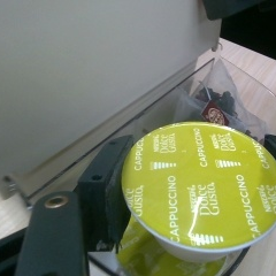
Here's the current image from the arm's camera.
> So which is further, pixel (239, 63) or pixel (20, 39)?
pixel (239, 63)
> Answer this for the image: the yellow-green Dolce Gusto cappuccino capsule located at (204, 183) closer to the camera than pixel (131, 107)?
yes
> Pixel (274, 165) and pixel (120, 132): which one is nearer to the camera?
pixel (274, 165)
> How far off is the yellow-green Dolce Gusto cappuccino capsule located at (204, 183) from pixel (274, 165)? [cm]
2.6 centimeters
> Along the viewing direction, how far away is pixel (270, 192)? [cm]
7.1 centimeters
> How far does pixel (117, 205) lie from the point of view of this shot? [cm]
7.8 centimeters
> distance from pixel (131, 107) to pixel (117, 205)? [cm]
6.9 centimeters
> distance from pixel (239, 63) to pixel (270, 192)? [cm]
42.1 centimeters
